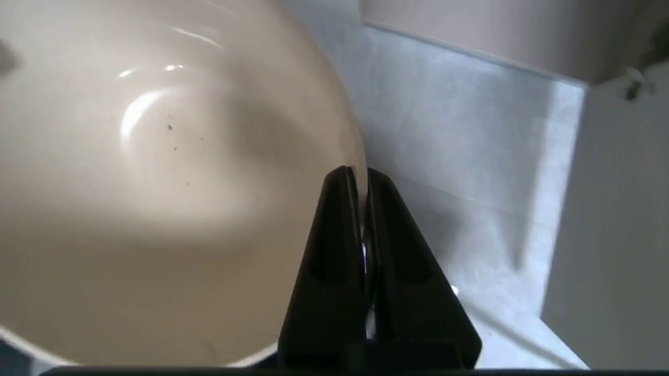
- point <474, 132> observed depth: 678 mm
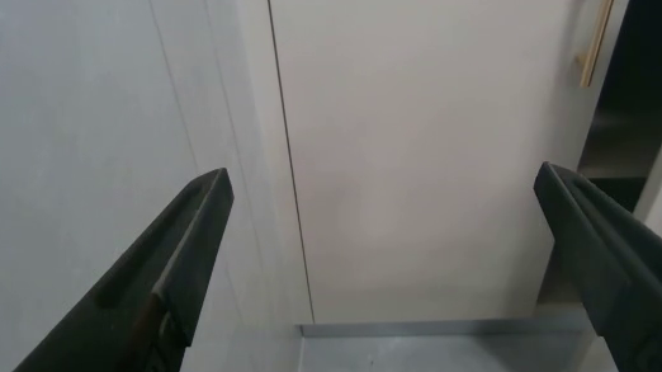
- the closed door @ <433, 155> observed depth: 545 mm
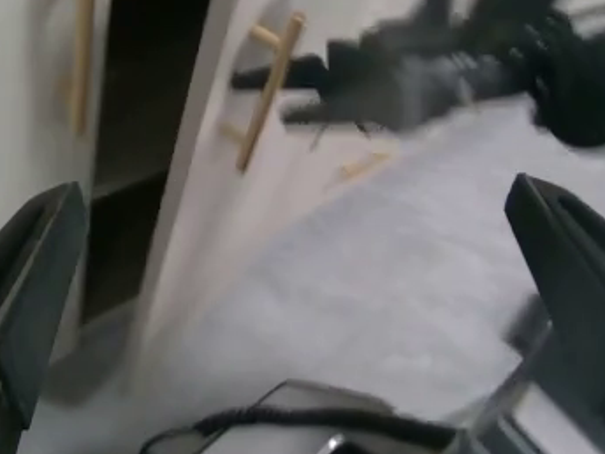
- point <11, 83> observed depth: 386 mm
